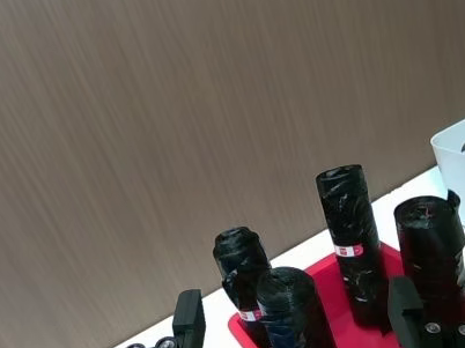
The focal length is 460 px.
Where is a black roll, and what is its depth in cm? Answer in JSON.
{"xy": [294, 319], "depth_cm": 28.8}
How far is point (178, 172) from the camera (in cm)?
54.9
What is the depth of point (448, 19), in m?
0.692
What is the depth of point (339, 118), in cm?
63.8
